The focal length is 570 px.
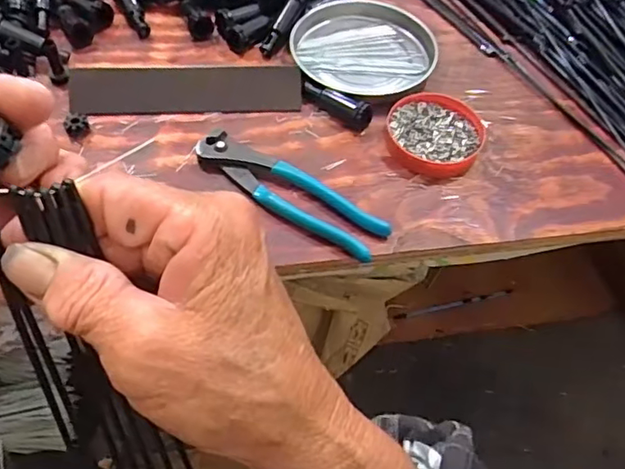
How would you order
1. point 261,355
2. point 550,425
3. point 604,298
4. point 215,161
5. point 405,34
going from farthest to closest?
point 604,298 > point 550,425 > point 405,34 > point 215,161 > point 261,355

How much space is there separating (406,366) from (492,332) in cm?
18.1

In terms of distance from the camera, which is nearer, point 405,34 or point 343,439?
point 343,439

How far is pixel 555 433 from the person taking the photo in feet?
3.261

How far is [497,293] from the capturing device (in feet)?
3.957

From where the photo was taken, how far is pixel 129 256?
209 mm

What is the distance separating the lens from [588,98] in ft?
1.696

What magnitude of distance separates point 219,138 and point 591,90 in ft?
1.110

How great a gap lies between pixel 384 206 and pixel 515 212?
0.104m

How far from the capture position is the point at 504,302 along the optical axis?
1.188 meters

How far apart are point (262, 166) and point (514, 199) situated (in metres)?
0.204

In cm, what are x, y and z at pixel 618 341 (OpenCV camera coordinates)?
(61.7, 21.6, 115.2)

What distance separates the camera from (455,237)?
1.422 ft

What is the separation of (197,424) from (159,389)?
0.054ft

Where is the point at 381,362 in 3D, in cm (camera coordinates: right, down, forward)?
(13.7, 25.6, 114.3)

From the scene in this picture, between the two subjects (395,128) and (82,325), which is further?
(395,128)

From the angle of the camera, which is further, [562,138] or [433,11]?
[433,11]

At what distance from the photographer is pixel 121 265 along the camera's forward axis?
20.9cm

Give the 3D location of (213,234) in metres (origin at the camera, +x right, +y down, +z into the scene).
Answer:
(-0.032, 0.000, 0.183)

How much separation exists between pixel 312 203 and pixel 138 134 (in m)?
0.160

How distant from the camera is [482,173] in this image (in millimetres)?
472

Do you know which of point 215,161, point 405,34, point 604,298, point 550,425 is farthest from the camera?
point 604,298

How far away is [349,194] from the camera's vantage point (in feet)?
1.496
